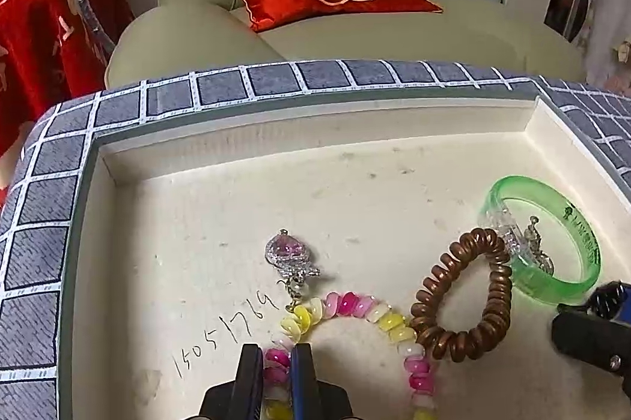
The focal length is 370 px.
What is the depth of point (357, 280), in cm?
15.0
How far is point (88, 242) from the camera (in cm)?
13.8
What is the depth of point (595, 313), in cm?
11.8
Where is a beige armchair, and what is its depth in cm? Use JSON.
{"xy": [188, 11], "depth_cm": 53.9}
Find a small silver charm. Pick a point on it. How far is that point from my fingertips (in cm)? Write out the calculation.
Where the fingertips would meet: pixel (277, 356), depth ≈ 13.1 cm
Small silver charm: pixel (285, 252), depth ≈ 14.9 cm
Forward = object depth - fingertip depth = 14.9 - 13.1 = 1.8 cm
Right of the fingertips ≈ 0.3 cm
Down from the fingertips ≈ -3.8 cm
Straight-line distance = sqrt(forward^2 + right^2 + down^2) = sqrt(1.8^2 + 0.3^2 + (-3.8)^2) = 4.2 cm
